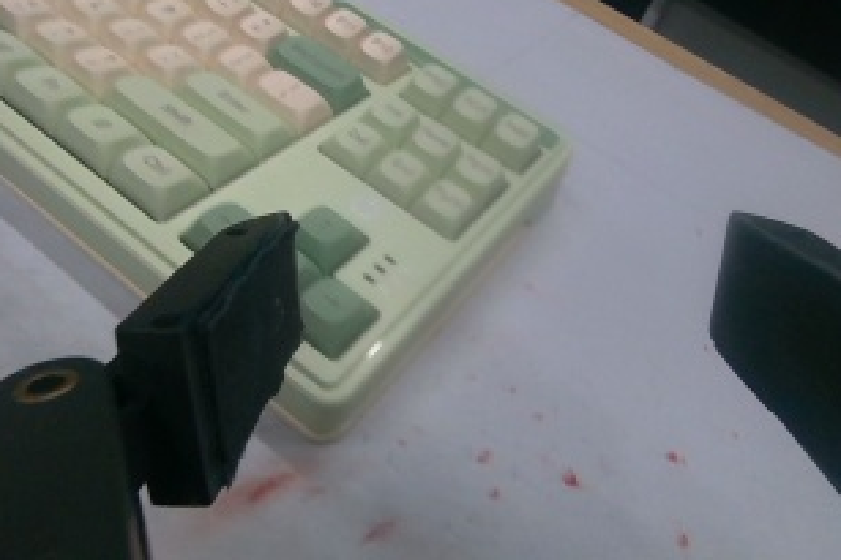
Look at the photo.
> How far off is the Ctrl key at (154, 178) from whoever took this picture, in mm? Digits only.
165
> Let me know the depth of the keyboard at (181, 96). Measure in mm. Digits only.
196
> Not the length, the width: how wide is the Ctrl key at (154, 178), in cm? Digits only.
2.3
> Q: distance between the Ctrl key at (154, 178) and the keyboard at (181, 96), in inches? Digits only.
1.7
